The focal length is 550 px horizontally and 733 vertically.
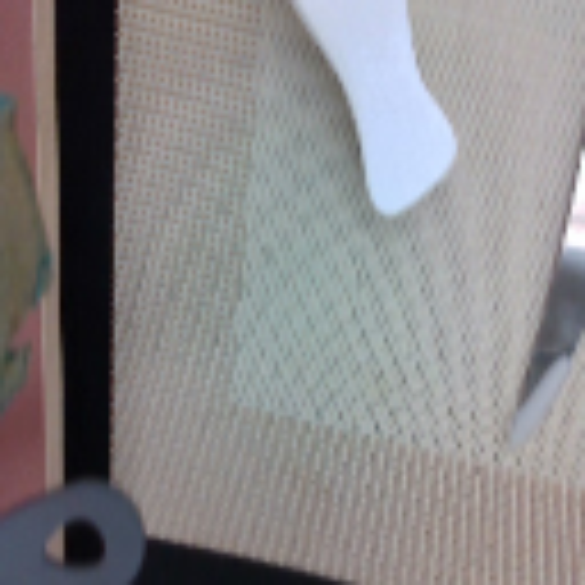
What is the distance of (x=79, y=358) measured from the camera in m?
0.172

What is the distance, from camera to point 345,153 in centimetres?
16.4

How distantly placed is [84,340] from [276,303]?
0.059m

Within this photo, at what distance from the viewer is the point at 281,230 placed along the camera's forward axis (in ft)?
0.551

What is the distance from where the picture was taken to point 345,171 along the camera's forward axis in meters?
0.165

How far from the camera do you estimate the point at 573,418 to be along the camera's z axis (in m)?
0.191

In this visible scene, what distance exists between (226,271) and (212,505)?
60 millimetres

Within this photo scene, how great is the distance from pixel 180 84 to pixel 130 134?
0.059 feet

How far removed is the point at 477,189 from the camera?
16.9 cm

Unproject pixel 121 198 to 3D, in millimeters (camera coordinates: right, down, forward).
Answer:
(-49, -21, 162)

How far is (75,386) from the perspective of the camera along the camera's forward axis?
0.569 ft

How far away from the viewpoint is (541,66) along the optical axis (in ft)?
0.533

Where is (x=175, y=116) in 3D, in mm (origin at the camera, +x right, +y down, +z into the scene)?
(-33, -38, 158)

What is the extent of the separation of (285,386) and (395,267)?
4.5 cm

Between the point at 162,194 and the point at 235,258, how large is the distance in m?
0.025

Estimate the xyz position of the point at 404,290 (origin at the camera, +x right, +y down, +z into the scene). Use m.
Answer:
(0.036, -0.002, 0.175)

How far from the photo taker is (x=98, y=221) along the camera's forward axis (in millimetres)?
163

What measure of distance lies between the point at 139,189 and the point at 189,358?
1.64 inches
